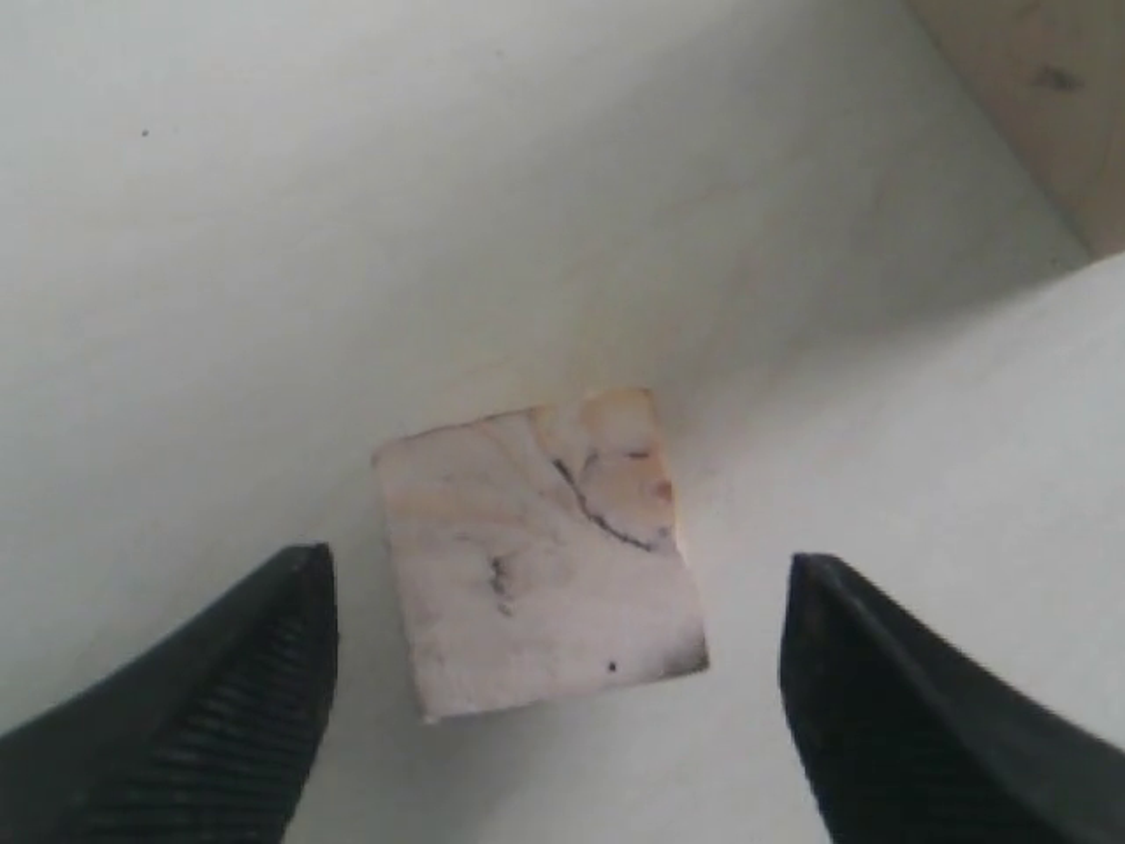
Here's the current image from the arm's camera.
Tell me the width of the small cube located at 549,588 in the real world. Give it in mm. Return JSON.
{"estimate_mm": 37}

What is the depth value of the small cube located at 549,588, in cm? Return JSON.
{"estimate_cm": 11.6}

